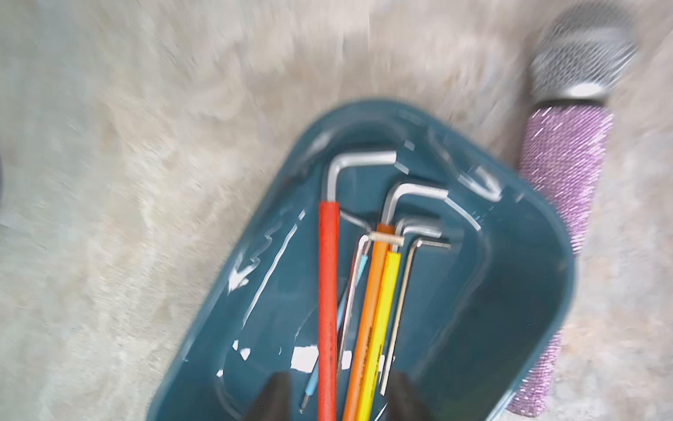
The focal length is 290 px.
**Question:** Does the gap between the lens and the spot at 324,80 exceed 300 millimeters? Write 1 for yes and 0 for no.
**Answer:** 0

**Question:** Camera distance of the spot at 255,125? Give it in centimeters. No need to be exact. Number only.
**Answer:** 21

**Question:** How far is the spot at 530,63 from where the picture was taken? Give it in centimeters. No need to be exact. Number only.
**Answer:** 20

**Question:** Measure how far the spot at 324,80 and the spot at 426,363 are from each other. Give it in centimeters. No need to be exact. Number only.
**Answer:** 21

